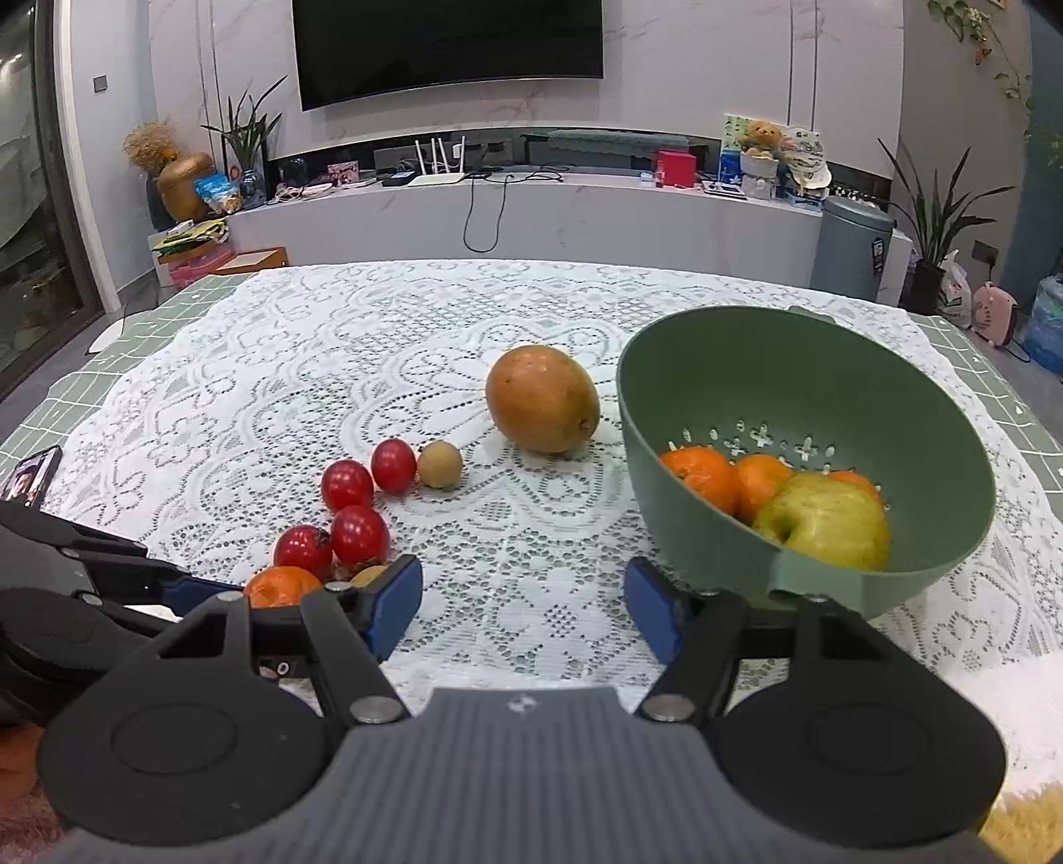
**Question:** how wide would u say the brownish fruit at <540, 394> is
No need to be exact.
**Answer:** 2 inches

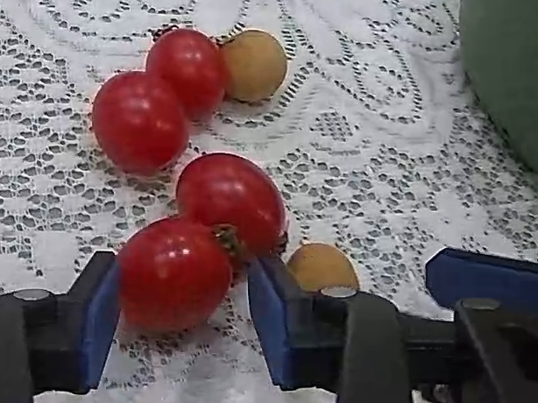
**Question:** how wide would u say the brown round fruit at <253, 58> is
No need to be exact.
**Answer:** 1 inch

